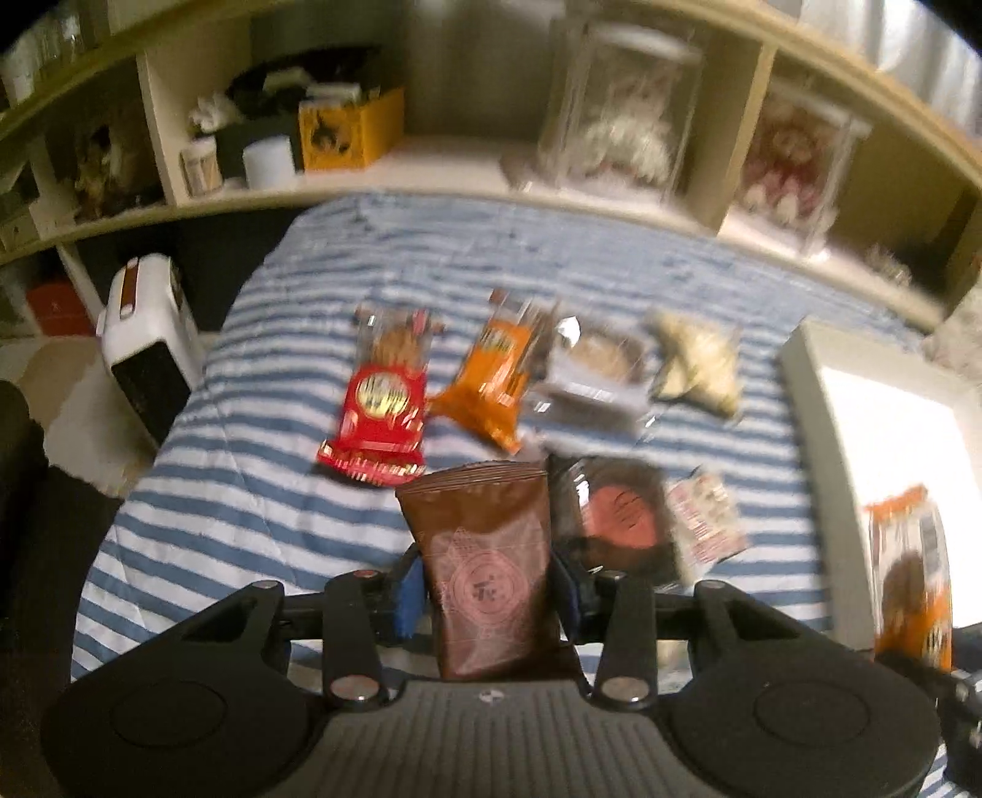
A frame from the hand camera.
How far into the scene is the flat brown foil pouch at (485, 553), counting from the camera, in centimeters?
12.8

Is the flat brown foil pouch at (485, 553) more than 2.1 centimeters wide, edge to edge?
yep

